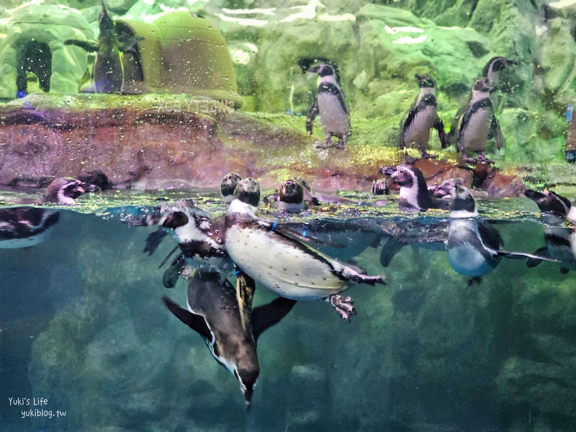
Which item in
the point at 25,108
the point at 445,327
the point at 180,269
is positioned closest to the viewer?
the point at 180,269

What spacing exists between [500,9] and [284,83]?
314cm

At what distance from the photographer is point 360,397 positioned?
213 inches

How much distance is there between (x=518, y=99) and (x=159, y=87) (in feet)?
16.5

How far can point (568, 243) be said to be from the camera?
16.0ft

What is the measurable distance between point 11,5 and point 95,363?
475cm

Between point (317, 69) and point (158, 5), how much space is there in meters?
2.30

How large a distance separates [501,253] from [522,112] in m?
3.34

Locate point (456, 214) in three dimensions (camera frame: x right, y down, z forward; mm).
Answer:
(1686, -13, 5016)

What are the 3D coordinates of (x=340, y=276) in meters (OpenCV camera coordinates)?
(0.40, 0.46, 3.81)

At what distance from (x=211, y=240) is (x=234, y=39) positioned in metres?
3.88

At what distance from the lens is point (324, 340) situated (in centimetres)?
531

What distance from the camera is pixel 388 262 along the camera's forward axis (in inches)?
221

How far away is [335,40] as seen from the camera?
7035 millimetres

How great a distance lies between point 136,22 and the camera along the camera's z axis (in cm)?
661

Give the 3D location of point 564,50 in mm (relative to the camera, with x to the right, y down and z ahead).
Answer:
(3854, -2302, 6965)

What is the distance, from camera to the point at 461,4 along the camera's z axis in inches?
276

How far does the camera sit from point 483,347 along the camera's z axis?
537 cm

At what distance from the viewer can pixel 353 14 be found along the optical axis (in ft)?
22.7

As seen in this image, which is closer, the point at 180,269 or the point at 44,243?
the point at 180,269

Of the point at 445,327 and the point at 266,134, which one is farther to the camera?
the point at 266,134

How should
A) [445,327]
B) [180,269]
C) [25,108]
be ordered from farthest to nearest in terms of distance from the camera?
1. [25,108]
2. [445,327]
3. [180,269]

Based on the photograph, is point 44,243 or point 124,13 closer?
point 44,243
